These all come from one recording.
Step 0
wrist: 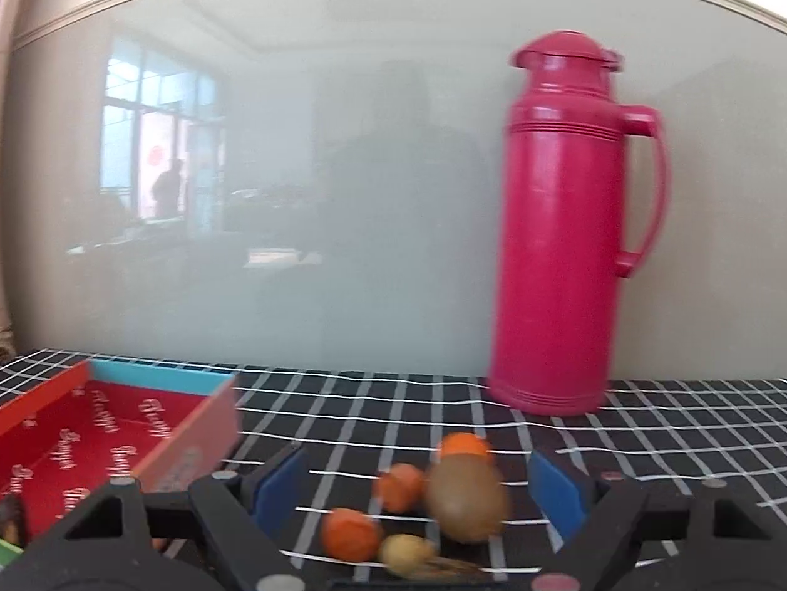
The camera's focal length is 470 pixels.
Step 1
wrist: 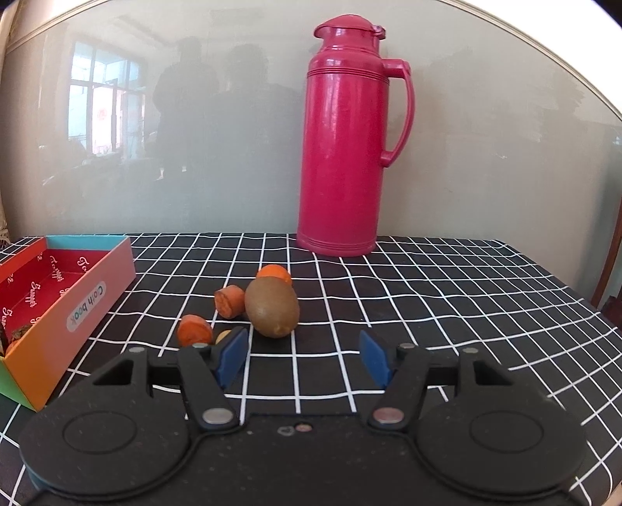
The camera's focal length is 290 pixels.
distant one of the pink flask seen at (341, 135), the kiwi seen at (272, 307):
pink flask
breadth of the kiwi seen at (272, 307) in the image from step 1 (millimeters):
46
